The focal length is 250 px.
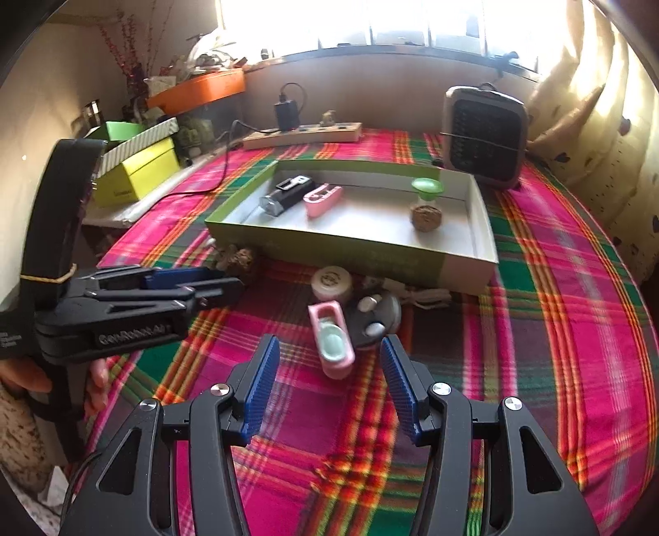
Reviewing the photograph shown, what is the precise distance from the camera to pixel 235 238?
210 millimetres

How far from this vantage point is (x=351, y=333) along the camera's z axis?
0.457 ft

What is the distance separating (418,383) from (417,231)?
0.563ft

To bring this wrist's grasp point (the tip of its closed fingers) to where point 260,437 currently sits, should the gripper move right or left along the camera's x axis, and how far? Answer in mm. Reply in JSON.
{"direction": "left", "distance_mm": 38}

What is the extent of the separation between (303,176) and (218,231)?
0.144m

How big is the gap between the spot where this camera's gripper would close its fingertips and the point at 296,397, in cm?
3.8

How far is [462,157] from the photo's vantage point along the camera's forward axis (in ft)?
0.884

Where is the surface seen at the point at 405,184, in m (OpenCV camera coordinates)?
(0.090, -0.105, 0.268)

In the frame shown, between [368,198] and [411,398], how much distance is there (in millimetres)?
235

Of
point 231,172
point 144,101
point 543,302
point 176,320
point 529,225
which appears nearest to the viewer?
point 176,320

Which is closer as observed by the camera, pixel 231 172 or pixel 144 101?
pixel 231 172

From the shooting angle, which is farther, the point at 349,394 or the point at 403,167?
the point at 403,167

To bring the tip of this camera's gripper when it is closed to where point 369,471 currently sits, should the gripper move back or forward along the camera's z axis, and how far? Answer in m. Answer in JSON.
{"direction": "back", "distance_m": 0.030}

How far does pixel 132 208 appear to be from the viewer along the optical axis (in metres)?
0.390

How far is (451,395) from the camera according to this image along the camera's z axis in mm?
72

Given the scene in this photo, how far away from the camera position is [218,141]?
570mm

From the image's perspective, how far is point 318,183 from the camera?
30.6 centimetres

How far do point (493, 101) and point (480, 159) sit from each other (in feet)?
0.272

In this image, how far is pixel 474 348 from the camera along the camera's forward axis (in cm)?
13.9

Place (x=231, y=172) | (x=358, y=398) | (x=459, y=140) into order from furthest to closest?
(x=231, y=172)
(x=459, y=140)
(x=358, y=398)

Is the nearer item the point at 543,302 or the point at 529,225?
the point at 543,302

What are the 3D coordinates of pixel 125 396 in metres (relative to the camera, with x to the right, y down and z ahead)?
(-0.156, 0.092, 0.132)

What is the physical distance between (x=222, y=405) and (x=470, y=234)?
0.235m

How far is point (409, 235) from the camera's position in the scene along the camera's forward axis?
0.718 feet

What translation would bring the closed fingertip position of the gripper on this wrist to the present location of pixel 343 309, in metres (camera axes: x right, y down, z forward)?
(0.009, -0.016, 0.030)

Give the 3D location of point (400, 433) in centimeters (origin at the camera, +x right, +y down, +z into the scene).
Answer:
(3.9, 8.3, 11.2)

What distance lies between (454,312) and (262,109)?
725 mm
